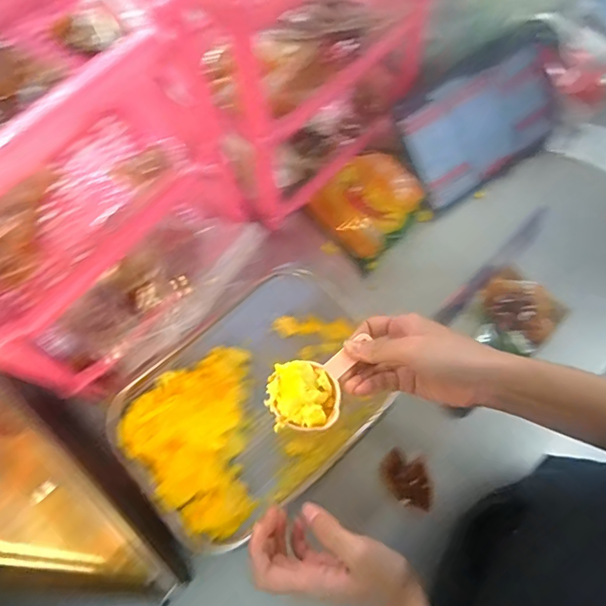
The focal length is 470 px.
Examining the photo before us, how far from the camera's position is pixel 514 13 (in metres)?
0.785

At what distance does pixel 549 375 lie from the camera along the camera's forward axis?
34.6 cm

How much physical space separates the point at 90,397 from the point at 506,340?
0.494 metres

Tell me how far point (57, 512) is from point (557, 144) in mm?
785

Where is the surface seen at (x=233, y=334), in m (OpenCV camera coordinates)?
(-0.086, 0.040, 0.587)

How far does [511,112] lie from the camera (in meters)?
0.678

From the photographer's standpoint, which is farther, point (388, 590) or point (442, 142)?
point (442, 142)

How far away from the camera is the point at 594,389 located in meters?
0.340

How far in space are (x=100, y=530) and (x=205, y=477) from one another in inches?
4.67

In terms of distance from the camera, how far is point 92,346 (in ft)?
1.654

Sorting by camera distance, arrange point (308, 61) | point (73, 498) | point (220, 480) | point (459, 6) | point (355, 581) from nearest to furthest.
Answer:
point (355, 581), point (73, 498), point (220, 480), point (308, 61), point (459, 6)

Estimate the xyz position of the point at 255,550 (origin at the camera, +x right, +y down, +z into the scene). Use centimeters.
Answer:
(-3.6, 18.8, 34.9)

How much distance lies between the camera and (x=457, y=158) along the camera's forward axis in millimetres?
686

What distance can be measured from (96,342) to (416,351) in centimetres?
33.9

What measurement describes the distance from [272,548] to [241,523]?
126 millimetres

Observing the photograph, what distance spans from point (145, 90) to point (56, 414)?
0.372m

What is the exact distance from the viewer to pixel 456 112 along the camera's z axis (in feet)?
2.163

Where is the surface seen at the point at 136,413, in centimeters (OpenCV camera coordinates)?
(-18.0, 12.1, 51.3)

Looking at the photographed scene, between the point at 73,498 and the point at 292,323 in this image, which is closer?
the point at 73,498

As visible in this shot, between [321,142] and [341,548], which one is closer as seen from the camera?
[341,548]

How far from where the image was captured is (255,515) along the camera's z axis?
0.488 meters

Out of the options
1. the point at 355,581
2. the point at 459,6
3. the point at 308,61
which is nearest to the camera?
the point at 355,581

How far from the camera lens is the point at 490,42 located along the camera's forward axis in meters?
0.682
